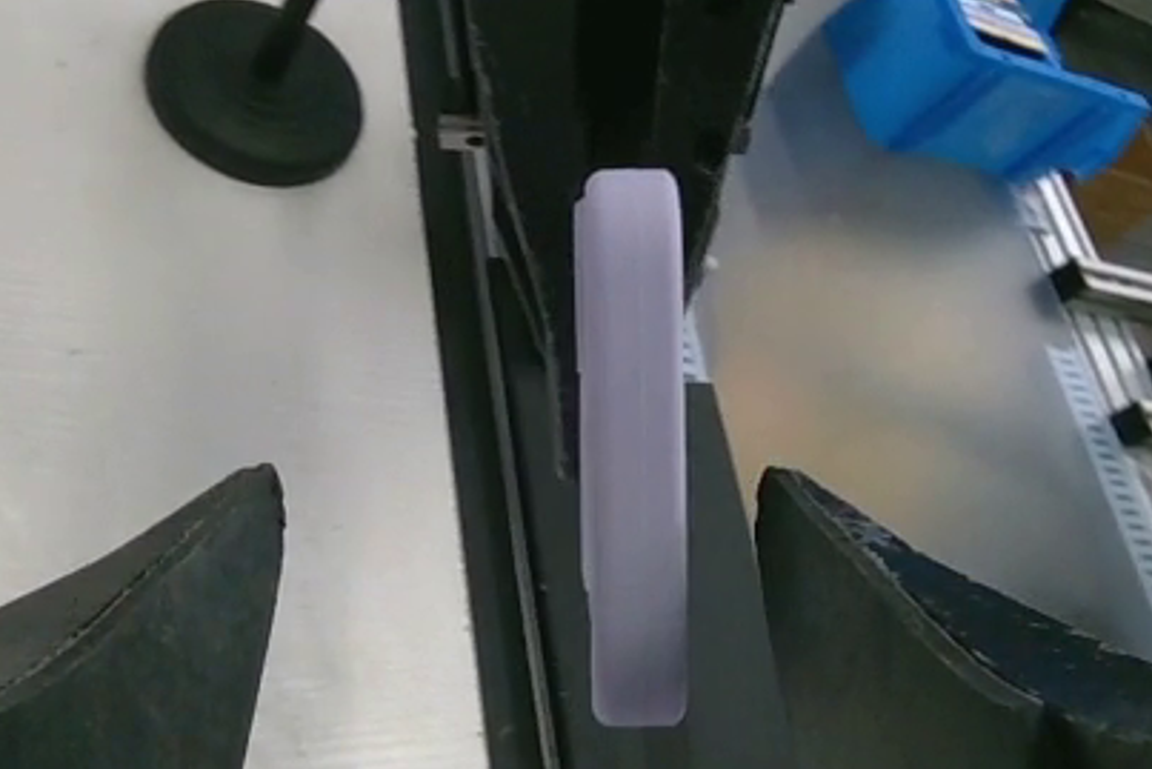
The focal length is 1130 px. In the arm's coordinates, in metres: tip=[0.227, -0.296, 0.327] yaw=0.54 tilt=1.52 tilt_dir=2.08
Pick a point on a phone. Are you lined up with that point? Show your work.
Phone: pixel (636, 444)
Spot straight below the gripper: (517, 492)
Error right in the image ≈ 0.009 m
Error up in the image ≈ 0.001 m
Image right, in the arm's axes = (cos(yaw), sin(yaw)) = (cos(0.54), sin(0.54)) = (0.858, 0.514)
Image up, in the arm's axes = (-sin(yaw), cos(yaw)) = (-0.514, 0.858)
Move = error right × image right + error up × image up = 0.009 × (0.858, 0.514) + 0.001 × (-0.514, 0.858) = (0.007, 0.005) m
Goal = tip + move = (0.227, -0.296) + (0.007, 0.005) = (0.234, -0.291) m
Length of the move = √(0.007² + 0.005²) = 0.009 m
Lined up (within 0.02 m)? 0.009 < 0.02, so yes
